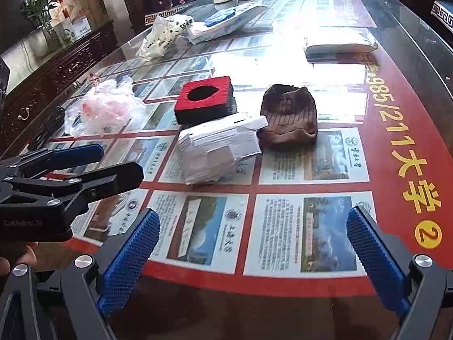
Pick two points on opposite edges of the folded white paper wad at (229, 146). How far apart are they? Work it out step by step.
Physical span ~ 7.7 cm
Opposite edges: (179, 161), (257, 138)
Apparent span = sqrt((257 - 179)**2 + (161 - 138)**2) = 81 px
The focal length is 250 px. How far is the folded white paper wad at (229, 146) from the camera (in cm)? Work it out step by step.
Depth = focal length * physical span / apparent span = 250 * 7.7 / 81 = 23.8 cm
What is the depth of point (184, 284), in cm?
15.9
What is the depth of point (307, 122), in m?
0.250
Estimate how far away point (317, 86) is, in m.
0.322
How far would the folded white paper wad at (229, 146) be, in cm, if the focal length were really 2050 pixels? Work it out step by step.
Depth = focal length * physical span / apparent span = 2050 * 7.7 / 81 = 194.9 cm
